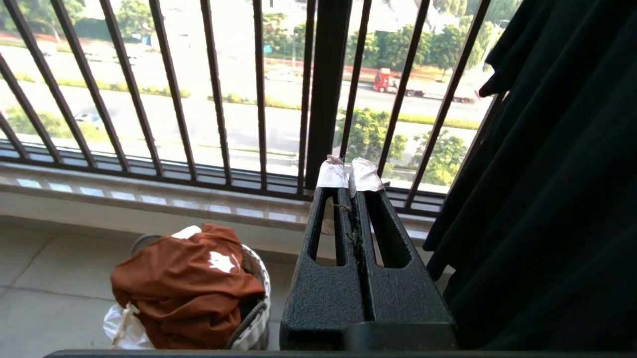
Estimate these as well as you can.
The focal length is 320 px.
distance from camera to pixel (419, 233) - 42.9 in.
